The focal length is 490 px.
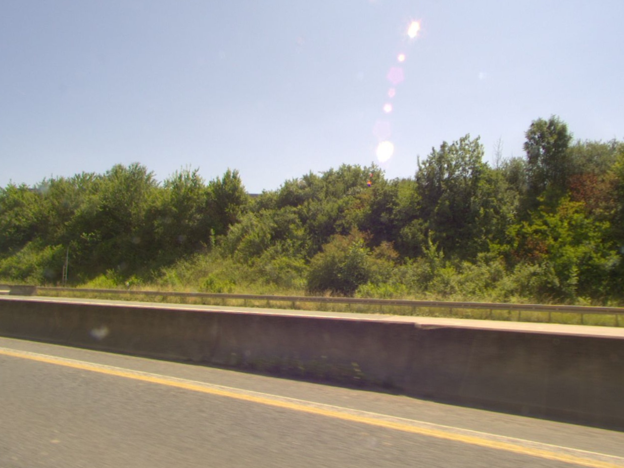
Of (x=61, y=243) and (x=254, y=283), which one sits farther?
(x=61, y=243)

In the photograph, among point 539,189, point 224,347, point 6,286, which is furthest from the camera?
point 6,286

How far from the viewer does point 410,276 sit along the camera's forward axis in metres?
30.0

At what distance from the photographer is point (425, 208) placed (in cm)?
3505

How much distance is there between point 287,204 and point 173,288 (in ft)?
42.0

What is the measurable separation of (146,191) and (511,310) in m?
41.6

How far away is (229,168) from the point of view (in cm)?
5023

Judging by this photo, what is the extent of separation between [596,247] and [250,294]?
803 inches

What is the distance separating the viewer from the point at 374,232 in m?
35.3

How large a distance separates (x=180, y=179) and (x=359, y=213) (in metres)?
21.3

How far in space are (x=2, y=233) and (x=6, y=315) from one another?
206ft

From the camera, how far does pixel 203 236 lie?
47.9 meters

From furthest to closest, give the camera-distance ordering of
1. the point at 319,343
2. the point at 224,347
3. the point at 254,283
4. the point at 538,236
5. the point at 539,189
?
the point at 254,283, the point at 539,189, the point at 538,236, the point at 224,347, the point at 319,343

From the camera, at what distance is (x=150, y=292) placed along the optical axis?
37.3 metres

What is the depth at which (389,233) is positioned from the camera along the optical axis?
3518cm

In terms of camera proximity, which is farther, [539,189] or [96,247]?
[96,247]

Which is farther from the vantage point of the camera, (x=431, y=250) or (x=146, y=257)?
(x=146, y=257)

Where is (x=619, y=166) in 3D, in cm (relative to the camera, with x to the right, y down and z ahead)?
(1744, -366, 2669)

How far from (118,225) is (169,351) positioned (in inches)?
1974

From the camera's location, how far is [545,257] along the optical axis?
25864 millimetres

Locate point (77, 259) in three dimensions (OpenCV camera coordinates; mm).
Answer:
(-26405, 2868, 56721)

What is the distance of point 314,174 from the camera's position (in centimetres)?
4700

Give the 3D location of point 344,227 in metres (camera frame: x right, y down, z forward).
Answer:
(2.57, -0.45, 37.94)
